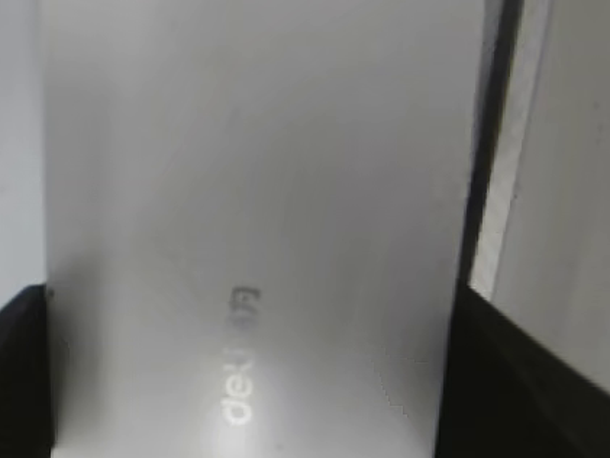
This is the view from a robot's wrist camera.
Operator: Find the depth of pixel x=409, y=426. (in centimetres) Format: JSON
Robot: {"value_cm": 11.4}
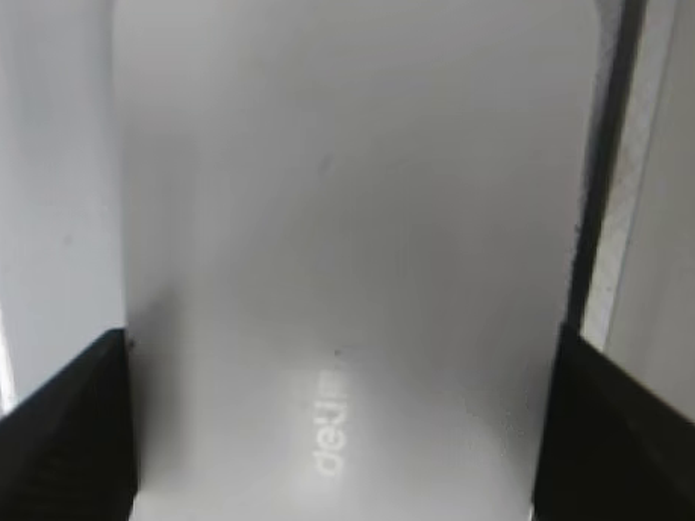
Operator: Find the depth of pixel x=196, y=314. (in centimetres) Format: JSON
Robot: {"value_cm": 10.5}
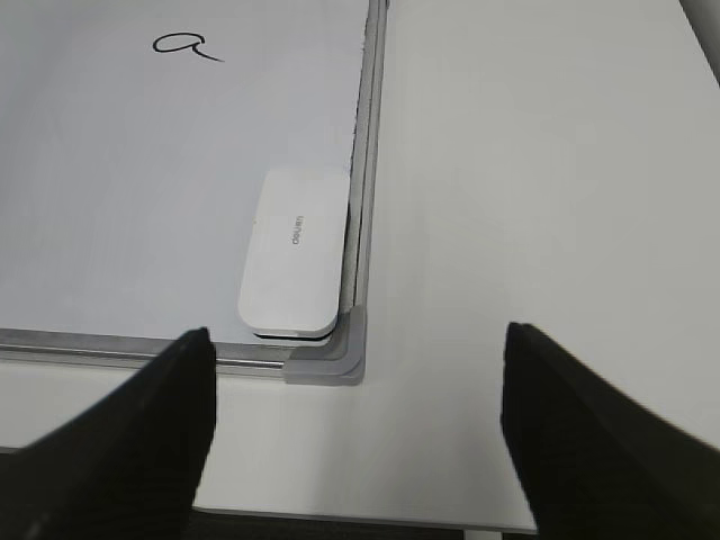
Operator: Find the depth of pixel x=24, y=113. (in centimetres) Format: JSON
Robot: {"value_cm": 46.9}
